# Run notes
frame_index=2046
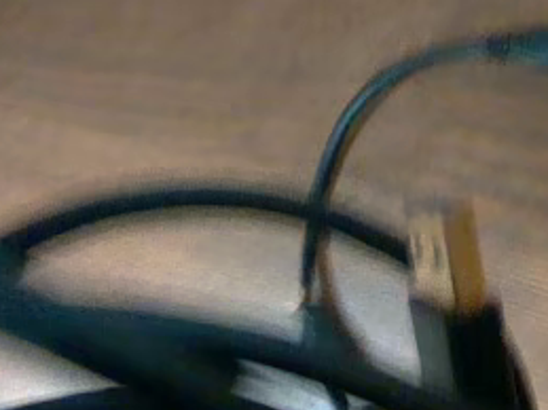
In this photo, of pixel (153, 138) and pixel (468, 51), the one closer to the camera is pixel (468, 51).
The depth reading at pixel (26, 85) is 51 centimetres.
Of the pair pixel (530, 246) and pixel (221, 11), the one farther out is pixel (221, 11).
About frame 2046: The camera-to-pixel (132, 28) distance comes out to 43 centimetres.
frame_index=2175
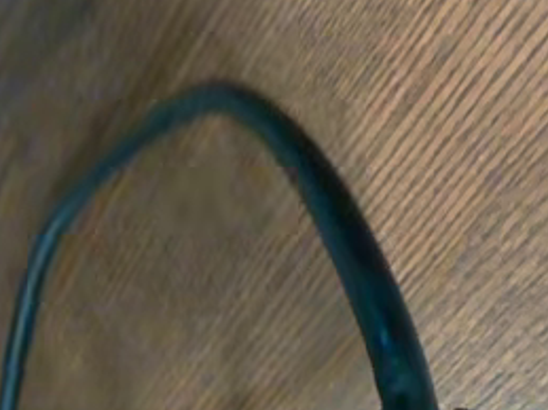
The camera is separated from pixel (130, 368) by 20 centimetres.
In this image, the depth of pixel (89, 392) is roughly 21 centimetres.
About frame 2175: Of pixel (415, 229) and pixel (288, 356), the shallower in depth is pixel (415, 229).
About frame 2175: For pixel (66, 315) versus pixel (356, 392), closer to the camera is pixel (356, 392).
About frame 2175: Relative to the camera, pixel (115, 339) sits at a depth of 20 centimetres.
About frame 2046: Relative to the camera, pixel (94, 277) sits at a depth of 41 centimetres.
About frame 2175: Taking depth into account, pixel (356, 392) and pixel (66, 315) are 9 centimetres apart.
